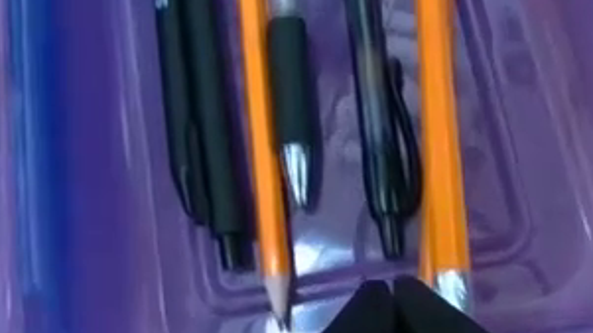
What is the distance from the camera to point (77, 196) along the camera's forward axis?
17.3cm

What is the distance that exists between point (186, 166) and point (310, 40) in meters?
0.05

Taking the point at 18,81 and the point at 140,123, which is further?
the point at 140,123

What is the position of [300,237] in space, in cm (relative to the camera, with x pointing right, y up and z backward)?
(0.1, -1.9, -17.4)

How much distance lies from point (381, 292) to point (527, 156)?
8.7cm

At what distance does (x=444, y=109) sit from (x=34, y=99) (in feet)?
0.35

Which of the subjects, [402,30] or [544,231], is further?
[402,30]

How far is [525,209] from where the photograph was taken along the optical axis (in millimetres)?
163

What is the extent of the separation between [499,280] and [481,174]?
29mm

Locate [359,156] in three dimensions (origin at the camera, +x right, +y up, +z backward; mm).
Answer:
(18, 3, -176)

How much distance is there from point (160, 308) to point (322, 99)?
0.07 metres

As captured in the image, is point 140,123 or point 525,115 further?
point 140,123

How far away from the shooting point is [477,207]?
166 millimetres

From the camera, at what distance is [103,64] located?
19.5cm

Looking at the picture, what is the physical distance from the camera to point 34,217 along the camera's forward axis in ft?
0.52

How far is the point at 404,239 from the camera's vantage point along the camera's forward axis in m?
0.17

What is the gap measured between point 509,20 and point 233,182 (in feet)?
0.29

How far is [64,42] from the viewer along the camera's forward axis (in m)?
0.19

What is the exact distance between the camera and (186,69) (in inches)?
7.51

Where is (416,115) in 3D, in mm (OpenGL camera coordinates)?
(34, 14, -176)

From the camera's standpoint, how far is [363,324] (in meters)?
0.08
